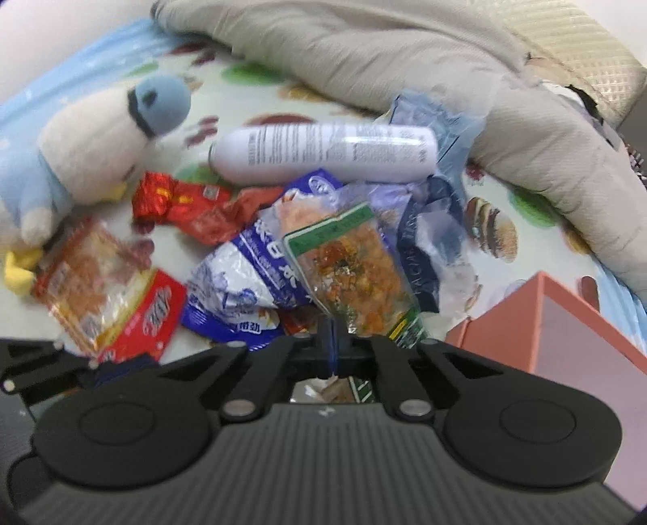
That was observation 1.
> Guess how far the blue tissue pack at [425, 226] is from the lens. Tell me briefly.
I'd estimate 25.7cm.
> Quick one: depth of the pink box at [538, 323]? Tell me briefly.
The depth is 14.0cm.
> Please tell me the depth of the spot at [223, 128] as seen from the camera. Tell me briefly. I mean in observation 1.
Roughly 34.9cm from the viewpoint.
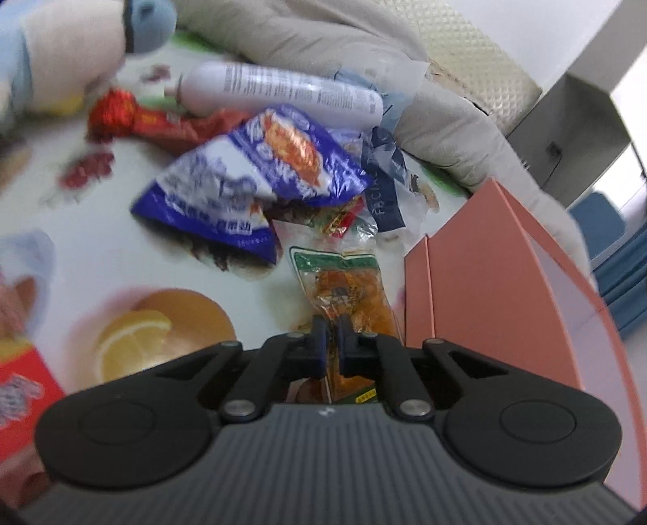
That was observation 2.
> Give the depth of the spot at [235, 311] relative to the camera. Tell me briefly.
Close to 17.3cm.
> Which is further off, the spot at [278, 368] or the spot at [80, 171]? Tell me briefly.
The spot at [80, 171] is farther.
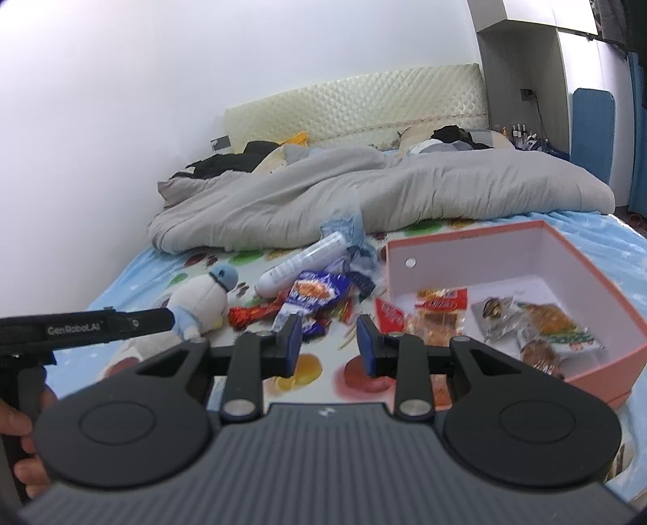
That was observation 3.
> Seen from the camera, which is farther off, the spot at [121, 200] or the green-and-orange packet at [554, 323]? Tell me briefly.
It's the spot at [121, 200].
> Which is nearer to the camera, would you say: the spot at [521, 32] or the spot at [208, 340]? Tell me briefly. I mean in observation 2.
The spot at [208, 340] sits closer.
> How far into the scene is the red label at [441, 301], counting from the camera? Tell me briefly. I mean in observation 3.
It's about 50.6cm away.
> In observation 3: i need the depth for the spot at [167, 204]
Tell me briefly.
The camera is 124.7cm from the spot at [167, 204].
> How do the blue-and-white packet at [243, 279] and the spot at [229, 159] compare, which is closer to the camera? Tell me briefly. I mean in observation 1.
Looks like the blue-and-white packet at [243, 279].
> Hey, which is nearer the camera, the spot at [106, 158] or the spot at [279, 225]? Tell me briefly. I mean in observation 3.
The spot at [279, 225] is nearer the lens.
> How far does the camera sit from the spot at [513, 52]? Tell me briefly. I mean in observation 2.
Maybe 126.8cm.
